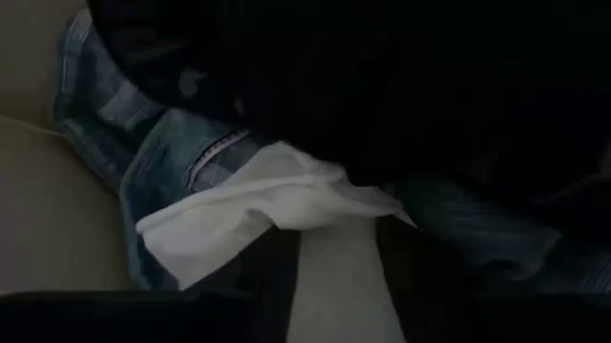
the depth at the spot at [250, 196]? Tell me briefly.
Answer: About 9.8 cm.
please estimate depth for the spot at [418, 296]
Tell me briefly.
Answer: About 7.5 cm.
camera to the spot at [186, 220] distance pls
Tell me briefly.
Answer: About 10.4 cm.
Estimate the true distance between the spot at [186, 220] and the spot at [250, 196]. Answer in a sentence.
Answer: They're about 2.5 cm apart.
Measure the spot at [314, 193] to the spot at [337, 171], straight line. Tell me briefly.
Answer: Roughly 1.0 cm.
how far is it the spot at [260, 172] to the spot at [418, 296]
Tell me briefly.
Answer: 5.7 cm or so.
please estimate depth for the spot at [314, 193]
Tell me briefly.
Answer: Estimated at 9.3 cm.
